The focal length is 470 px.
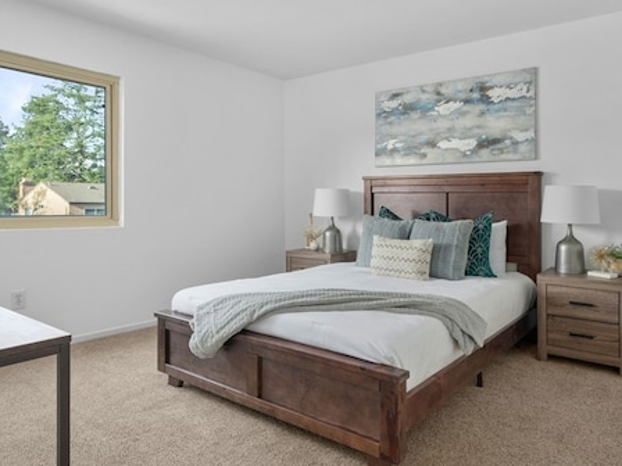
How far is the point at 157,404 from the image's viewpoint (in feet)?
8.95

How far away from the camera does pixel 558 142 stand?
11.3ft

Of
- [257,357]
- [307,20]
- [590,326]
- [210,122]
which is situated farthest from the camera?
[210,122]

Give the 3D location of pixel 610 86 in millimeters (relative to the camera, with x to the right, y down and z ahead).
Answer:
(2194, -1074, 3169)

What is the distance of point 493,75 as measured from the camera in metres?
3.73

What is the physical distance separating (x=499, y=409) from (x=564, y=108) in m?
2.33

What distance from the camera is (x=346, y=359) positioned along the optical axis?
2056 millimetres

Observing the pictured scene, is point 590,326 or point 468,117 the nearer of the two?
point 590,326

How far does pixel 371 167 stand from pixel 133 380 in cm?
276

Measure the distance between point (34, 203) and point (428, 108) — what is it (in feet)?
10.7

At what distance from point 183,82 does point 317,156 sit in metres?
1.51

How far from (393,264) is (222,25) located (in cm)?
232

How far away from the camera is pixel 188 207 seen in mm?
4535

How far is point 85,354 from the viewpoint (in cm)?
361

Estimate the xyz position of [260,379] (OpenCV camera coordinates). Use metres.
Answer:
(-0.24, 0.73, 2.43)

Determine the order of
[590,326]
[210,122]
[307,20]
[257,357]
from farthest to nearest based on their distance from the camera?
[210,122]
[307,20]
[590,326]
[257,357]

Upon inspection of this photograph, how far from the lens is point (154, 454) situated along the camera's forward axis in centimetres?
222

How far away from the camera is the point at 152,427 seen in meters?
2.47

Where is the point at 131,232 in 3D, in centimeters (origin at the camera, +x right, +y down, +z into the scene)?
(-150, -2, 416)

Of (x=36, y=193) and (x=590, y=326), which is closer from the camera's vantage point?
(x=590, y=326)

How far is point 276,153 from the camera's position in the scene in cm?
536

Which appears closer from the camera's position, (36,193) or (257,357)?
(257,357)

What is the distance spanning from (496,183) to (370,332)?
7.23ft
